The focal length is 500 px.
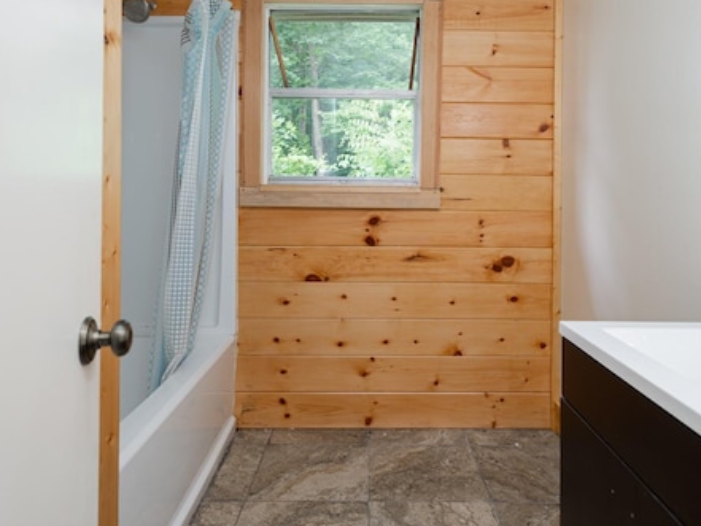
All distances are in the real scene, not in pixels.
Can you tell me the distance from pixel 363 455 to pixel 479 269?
970 millimetres

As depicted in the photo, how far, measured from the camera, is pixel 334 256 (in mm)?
2368

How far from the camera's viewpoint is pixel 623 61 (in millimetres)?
1650

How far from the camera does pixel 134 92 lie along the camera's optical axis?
235cm

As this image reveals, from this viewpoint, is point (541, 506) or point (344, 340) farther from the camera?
point (344, 340)

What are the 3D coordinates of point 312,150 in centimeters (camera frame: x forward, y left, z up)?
(243, 18, 56)

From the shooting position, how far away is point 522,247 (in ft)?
7.57

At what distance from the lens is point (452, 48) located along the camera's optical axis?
87.2 inches

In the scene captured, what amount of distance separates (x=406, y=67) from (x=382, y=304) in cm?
117

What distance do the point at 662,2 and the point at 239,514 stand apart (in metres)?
2.19

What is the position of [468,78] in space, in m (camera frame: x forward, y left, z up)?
(2.22, -0.55, 0.87)

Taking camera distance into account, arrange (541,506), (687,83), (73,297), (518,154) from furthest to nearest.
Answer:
1. (518,154)
2. (541,506)
3. (687,83)
4. (73,297)

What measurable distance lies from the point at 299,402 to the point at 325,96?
148 centimetres

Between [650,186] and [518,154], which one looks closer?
[650,186]

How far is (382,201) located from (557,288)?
3.03ft

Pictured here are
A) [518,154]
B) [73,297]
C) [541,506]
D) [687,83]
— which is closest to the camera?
[73,297]

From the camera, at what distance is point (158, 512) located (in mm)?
1574

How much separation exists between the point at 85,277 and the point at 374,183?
169 centimetres

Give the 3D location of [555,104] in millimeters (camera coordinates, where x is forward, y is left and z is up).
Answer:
(2210, -966, 748)

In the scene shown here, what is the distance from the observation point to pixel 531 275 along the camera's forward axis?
2.32 metres

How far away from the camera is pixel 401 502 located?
6.14ft

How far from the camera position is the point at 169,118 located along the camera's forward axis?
2.35 meters

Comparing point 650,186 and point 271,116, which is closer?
point 650,186
